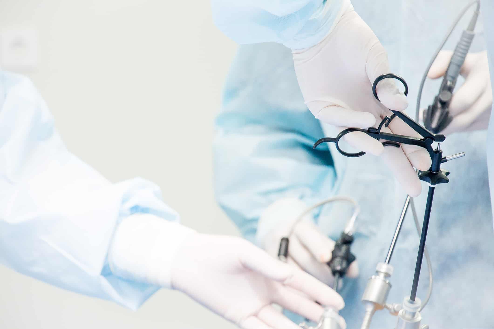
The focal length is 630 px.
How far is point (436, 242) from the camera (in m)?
0.930
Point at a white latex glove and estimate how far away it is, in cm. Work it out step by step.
Location: (353, 96)
Opposite edges: (325, 38), (418, 194)
Apparent size = sqrt((418 - 325)^2 + (194 - 38)^2) = 182 px
Real size ≈ 19.8 cm
Depth = focal length * real size / apparent size = 630 * 19.8 / 182 = 68.5 cm
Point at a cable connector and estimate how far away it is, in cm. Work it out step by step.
Location: (342, 255)
Opposite edges: (335, 276), (347, 233)
Apparent size = sqrt((347 - 335)^2 + (276 - 233)^2) = 45 px
Real size ≈ 6.7 cm
Depth = focal length * real size / apparent size = 630 * 6.7 / 45 = 93.8 cm
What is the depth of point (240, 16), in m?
0.661
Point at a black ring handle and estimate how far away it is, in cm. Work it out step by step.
Location: (361, 130)
Opposite edges: (339, 151), (404, 79)
Apparent size = sqrt((404 - 339)^2 + (151 - 79)^2) = 97 px
Real size ≈ 10.3 cm
Depth = focal length * real size / apparent size = 630 * 10.3 / 97 = 66.9 cm
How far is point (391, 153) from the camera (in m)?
0.690
